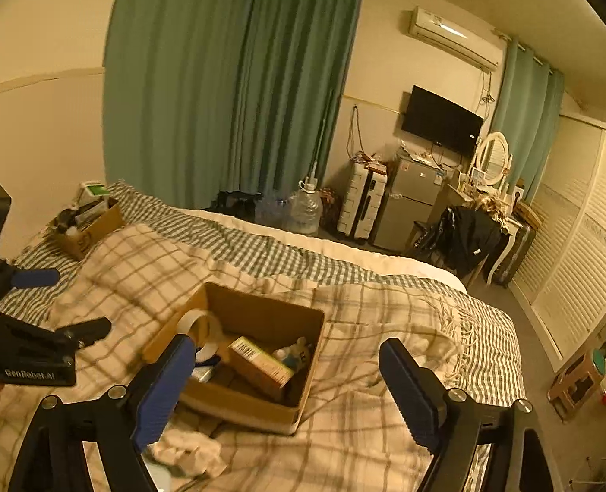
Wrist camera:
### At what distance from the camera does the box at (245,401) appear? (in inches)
Roughly 10.4 inches

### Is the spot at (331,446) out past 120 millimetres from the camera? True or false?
True

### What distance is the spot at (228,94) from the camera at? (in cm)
Roughly 194.7 centimetres

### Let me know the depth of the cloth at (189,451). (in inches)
Roughly 9.1 inches

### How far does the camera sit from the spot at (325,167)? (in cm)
Roughly 236.4 centimetres

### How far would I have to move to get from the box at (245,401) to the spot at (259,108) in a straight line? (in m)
Roughly 2.411 metres

